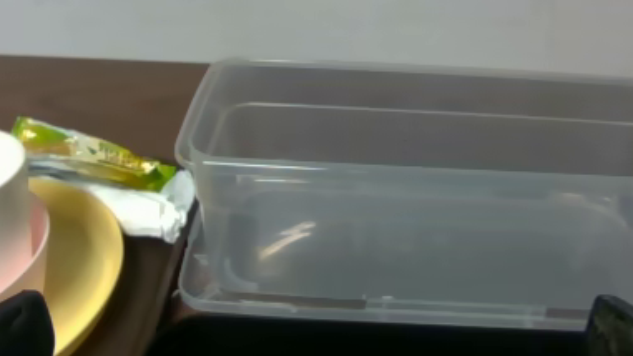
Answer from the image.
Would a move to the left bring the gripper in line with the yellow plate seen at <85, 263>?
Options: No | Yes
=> Yes
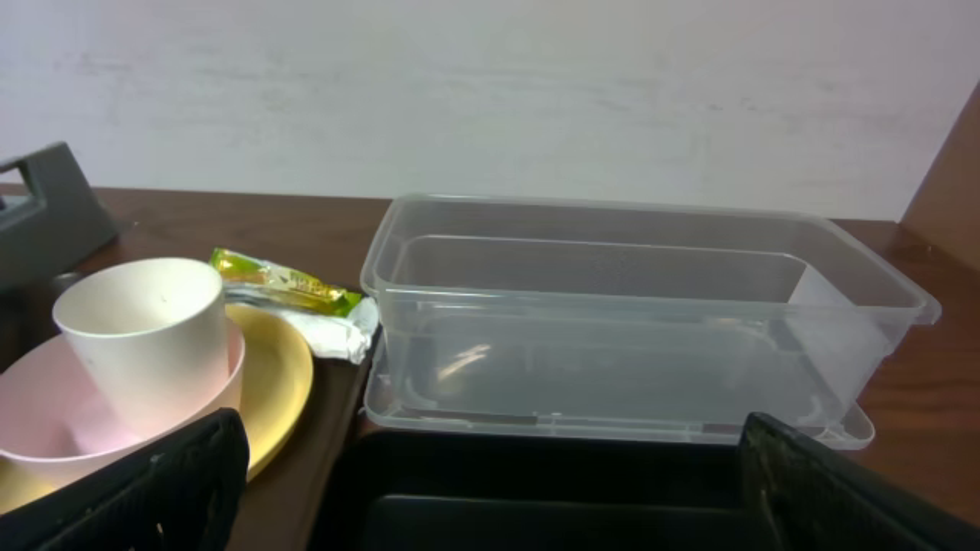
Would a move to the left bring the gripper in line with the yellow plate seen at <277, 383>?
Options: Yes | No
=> Yes
